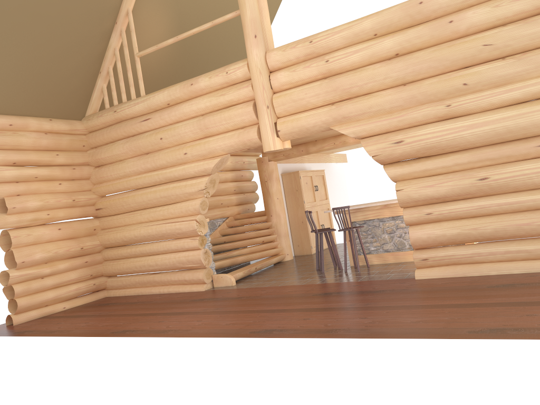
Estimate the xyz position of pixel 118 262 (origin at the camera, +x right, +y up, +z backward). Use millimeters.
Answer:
(-3662, -1446, -11295)

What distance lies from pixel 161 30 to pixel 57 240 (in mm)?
5842

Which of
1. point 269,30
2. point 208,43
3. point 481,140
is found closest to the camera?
point 481,140

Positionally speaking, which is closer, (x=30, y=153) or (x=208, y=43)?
(x=30, y=153)

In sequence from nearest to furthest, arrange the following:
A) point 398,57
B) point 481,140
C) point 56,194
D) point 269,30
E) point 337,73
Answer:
point 481,140 < point 398,57 < point 337,73 < point 269,30 < point 56,194

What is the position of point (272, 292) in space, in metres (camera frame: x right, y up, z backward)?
(0.05, -1.64, -8.49)

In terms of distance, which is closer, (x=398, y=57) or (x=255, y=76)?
(x=398, y=57)

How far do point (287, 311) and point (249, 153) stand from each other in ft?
27.3

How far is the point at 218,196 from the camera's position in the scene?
12.9 meters

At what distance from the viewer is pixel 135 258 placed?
11.1 metres

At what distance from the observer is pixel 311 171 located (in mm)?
13999

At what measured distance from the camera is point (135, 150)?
35.2ft

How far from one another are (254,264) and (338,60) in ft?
17.8

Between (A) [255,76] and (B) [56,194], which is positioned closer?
(A) [255,76]

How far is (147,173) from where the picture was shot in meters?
10.7

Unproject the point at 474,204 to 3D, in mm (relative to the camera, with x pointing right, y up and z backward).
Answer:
(3152, -37, -7195)

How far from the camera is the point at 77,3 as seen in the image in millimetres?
9881

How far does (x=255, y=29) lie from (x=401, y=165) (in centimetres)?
377

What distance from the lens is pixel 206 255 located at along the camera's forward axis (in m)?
10.1

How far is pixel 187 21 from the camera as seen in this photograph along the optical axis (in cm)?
1256

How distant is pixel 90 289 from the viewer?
11.1m

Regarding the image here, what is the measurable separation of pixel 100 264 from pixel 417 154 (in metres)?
8.01

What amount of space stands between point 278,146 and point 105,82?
5.18m
